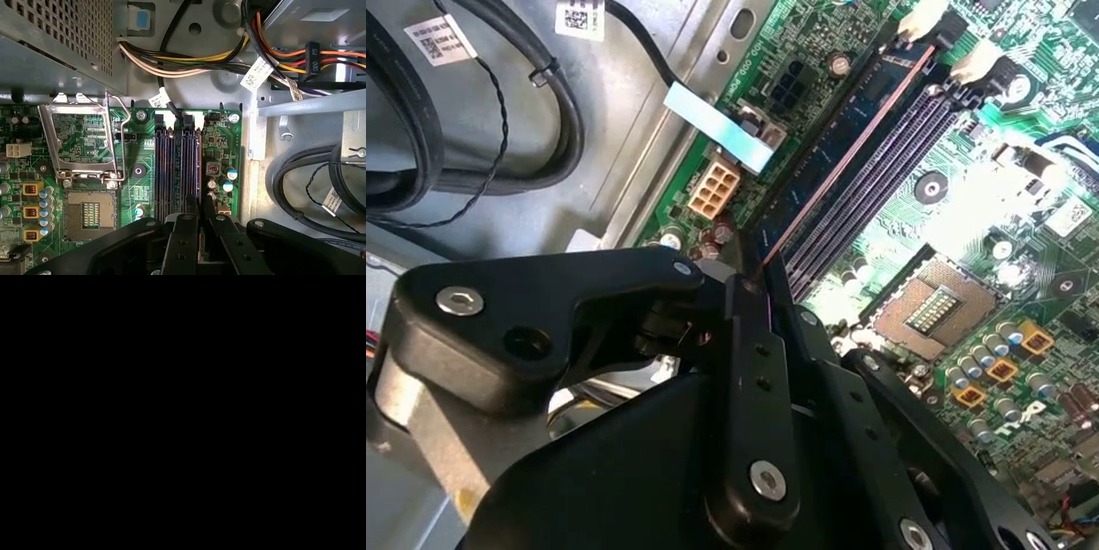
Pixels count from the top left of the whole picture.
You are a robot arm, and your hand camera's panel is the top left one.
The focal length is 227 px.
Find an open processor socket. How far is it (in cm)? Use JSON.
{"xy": [88, 209], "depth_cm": 17.9}
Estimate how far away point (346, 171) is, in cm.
19.3
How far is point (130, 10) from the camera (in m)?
0.177
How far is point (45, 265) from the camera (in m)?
0.076
